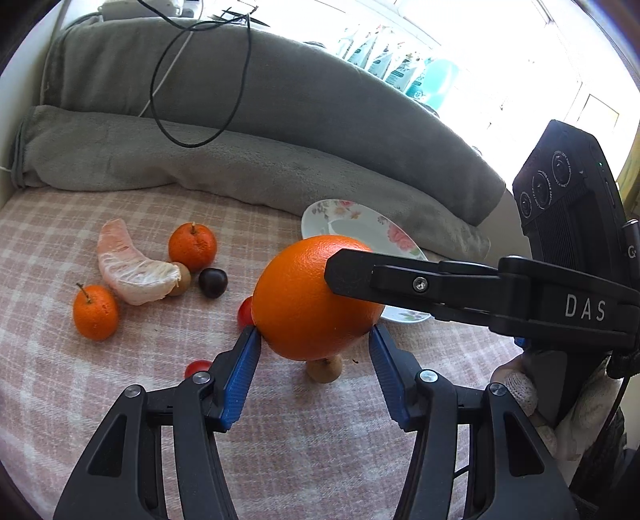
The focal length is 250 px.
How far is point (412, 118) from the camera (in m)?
0.273
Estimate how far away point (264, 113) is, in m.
0.243
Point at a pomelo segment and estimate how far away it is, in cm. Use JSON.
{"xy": [132, 268], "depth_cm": 13.6}
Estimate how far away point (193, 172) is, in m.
0.228
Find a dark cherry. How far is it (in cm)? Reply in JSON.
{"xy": [213, 282], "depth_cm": 17.5}
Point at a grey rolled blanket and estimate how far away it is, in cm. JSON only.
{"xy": [240, 168], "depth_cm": 23.8}
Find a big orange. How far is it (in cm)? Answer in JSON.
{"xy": [312, 296], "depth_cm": 10.4}
